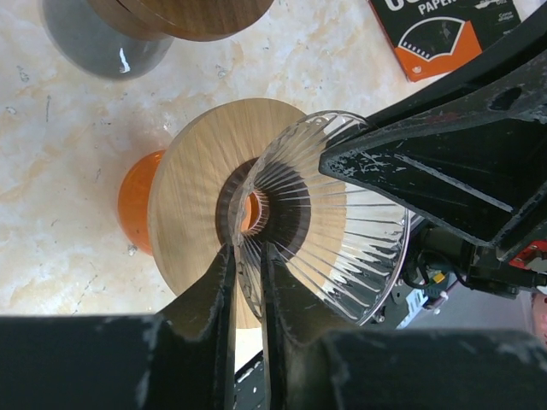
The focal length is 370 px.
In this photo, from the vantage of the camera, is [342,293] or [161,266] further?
[342,293]

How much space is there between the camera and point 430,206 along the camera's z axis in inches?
6.48

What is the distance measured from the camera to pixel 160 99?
29.5 cm

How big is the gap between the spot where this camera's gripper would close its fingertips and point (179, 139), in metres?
0.061

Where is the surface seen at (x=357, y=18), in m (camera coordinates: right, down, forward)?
(0.096, -0.214, 0.428)

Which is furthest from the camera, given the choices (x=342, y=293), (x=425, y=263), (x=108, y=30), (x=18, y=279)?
(x=425, y=263)

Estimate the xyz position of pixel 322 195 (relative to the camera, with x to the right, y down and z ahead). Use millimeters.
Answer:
(27, -5, 210)

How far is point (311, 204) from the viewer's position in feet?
0.691

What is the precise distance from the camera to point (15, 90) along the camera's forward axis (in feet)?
0.769

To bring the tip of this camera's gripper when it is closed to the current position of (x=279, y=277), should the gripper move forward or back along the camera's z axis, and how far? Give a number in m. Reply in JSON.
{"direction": "back", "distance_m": 0.042}

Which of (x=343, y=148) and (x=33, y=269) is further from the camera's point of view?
(x=33, y=269)

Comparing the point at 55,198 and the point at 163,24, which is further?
the point at 55,198

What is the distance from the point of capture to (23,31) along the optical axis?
9.22 inches

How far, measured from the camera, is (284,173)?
0.196 m

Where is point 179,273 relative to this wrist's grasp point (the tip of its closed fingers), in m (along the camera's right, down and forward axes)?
(-0.033, 0.012, 0.016)

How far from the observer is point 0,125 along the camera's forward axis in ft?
0.757

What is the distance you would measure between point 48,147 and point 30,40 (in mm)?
72

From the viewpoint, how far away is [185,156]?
0.535 ft

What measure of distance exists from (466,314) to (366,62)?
461 mm

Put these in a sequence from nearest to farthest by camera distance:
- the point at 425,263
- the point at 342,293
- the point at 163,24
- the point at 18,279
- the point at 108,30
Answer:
1. the point at 163,24
2. the point at 342,293
3. the point at 18,279
4. the point at 108,30
5. the point at 425,263

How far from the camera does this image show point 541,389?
3.1 cm

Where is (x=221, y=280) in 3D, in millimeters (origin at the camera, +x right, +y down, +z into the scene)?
(-15, 21, 103)

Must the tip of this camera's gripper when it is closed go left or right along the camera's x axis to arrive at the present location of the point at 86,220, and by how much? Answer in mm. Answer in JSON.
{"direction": "left", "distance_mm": 131}

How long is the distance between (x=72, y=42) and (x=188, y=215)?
0.593 feet

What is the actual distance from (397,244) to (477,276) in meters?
0.310

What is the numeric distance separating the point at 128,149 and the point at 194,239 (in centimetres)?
15.1

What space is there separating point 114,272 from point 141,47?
0.584ft
